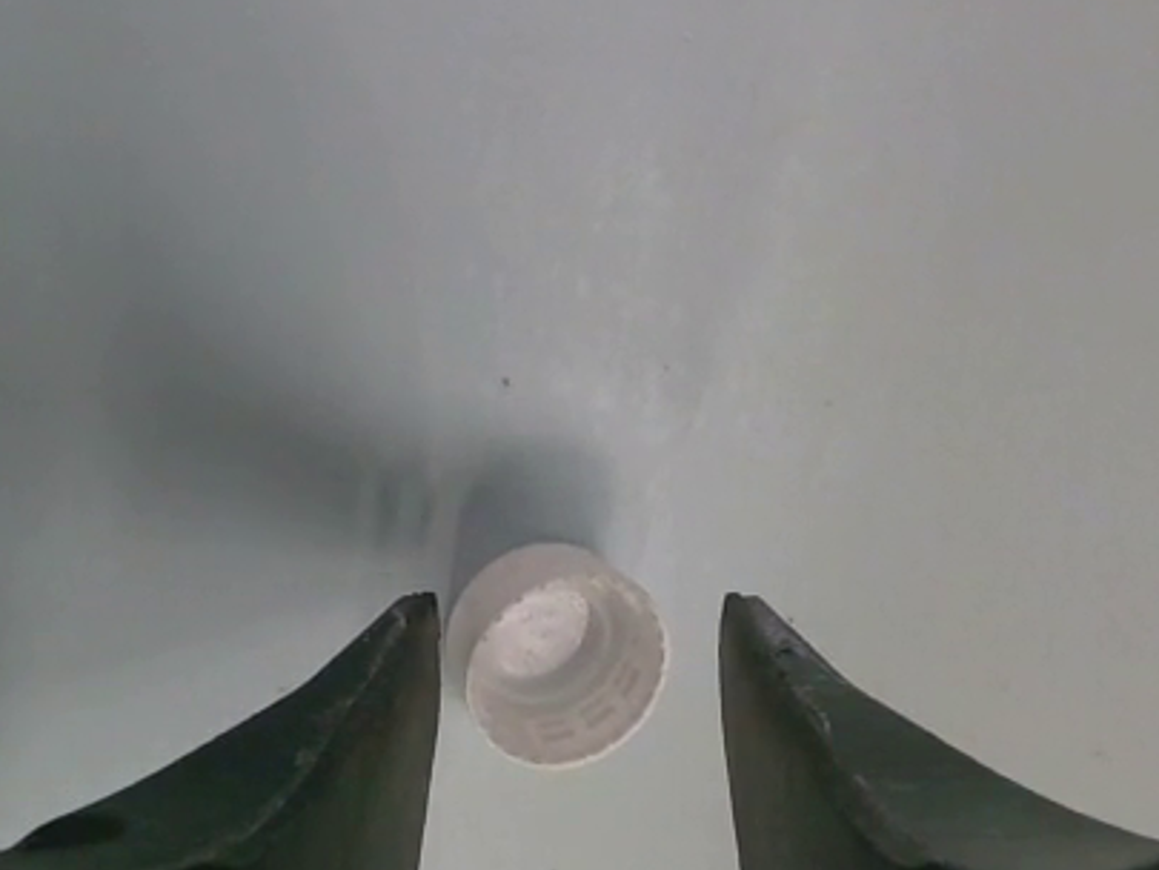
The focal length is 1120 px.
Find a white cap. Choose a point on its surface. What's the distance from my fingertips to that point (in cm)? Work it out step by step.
Where the fingertips would meet: at (576, 622), depth ≈ 14.9 cm
White cap: at (559, 651), depth ≈ 16.9 cm
Forward = object depth - fingertip depth = 16.9 - 14.9 = 2.0 cm
Right of the fingertips ≈ -0.3 cm
Down from the fingertips ≈ 0.7 cm
Straight-line distance = √(forward² + right² + down²) = √(2.0² + (-0.3)² + 0.7²) = 2.1 cm
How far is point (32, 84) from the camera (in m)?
0.12
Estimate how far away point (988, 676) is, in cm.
21.2
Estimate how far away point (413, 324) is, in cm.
15.0
